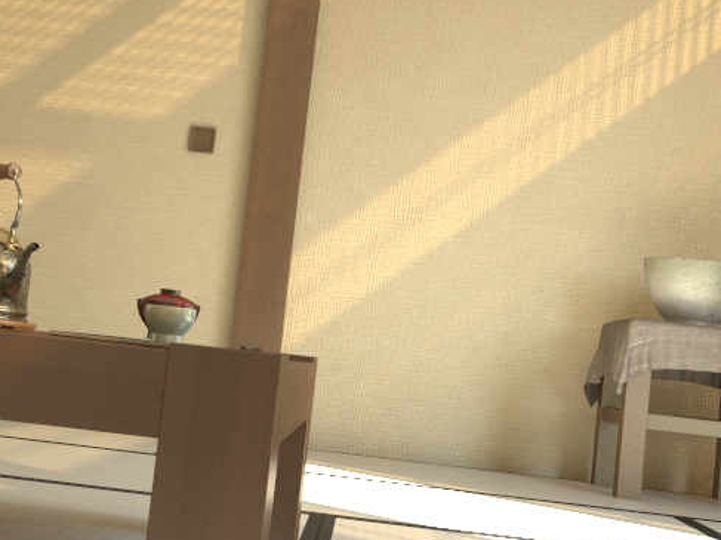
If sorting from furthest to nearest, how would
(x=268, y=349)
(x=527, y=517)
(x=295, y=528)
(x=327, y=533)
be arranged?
1. (x=268, y=349)
2. (x=527, y=517)
3. (x=327, y=533)
4. (x=295, y=528)

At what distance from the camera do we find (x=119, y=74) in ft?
16.9

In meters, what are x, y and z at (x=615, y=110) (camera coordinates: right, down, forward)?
(0.98, -0.62, 5.11)

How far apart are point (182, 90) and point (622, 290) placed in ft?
6.14

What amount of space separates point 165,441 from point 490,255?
367 centimetres

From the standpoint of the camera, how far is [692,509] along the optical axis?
4.25 m

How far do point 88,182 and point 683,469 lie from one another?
2530mm

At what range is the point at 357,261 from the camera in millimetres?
5082

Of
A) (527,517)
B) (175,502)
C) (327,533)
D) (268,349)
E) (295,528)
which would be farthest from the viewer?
(268,349)

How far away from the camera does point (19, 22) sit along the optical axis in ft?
16.9

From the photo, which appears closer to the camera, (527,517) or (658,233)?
(527,517)

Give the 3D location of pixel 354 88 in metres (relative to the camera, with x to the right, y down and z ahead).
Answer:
(-0.02, -0.71, 5.13)

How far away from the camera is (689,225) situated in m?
5.08

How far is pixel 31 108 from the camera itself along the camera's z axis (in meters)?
5.14

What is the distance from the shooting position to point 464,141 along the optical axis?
16.8ft

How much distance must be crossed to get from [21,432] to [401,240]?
1664mm

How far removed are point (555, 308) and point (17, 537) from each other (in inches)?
126

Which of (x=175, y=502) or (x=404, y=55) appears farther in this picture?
(x=404, y=55)

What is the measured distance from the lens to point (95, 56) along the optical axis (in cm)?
515

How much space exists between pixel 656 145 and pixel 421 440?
145 centimetres

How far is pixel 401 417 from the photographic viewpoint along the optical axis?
5.04m

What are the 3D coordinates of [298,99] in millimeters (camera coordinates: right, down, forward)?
(-241, -658, 5050)

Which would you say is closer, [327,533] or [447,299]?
[327,533]
